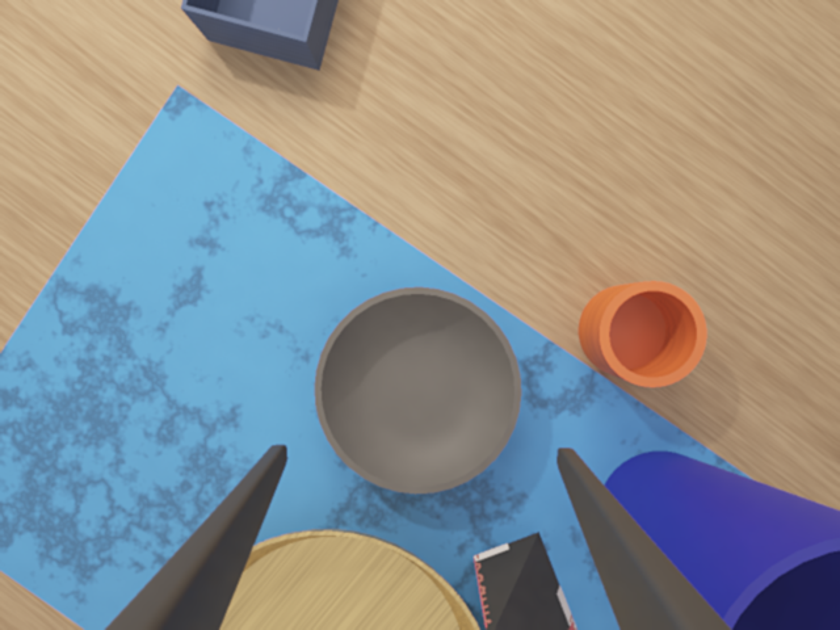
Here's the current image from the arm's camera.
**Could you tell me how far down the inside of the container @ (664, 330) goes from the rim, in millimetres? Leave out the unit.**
26

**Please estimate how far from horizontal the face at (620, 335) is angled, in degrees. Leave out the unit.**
0

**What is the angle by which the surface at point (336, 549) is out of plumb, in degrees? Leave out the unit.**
90

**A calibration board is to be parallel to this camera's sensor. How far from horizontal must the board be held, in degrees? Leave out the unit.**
2

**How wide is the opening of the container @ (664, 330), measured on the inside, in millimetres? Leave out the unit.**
35

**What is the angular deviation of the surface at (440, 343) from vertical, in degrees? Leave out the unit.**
86

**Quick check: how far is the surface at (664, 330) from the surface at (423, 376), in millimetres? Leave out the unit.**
113

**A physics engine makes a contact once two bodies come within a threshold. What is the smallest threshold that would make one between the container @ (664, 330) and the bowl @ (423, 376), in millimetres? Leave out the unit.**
33

